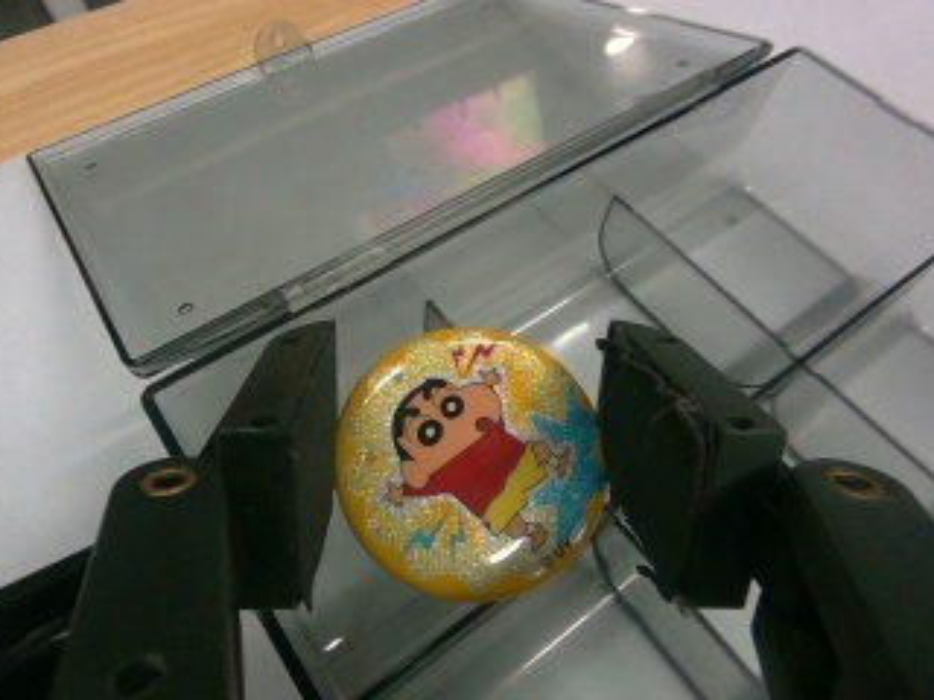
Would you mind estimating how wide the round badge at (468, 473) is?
roughly 3.7 cm
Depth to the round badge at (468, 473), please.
Somewhere near 8.8 cm.
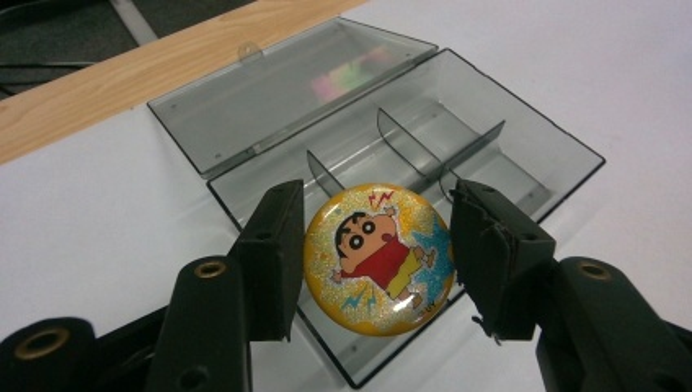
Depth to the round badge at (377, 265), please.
Somewhere near 8.8 cm.
